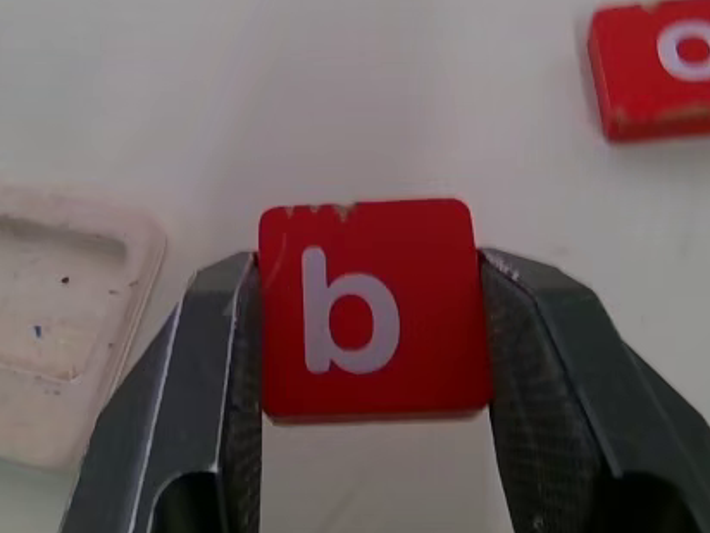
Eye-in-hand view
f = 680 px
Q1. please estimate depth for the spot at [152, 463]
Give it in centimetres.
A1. roughly 6.1 cm

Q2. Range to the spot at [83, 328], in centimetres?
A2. roughly 14.1 cm

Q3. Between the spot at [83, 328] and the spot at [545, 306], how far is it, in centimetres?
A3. roughly 10.2 cm

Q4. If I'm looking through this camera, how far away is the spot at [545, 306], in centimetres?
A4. roughly 7.8 cm

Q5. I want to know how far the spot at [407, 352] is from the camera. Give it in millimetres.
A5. roughly 93 mm

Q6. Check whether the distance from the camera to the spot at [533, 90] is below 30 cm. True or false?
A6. true

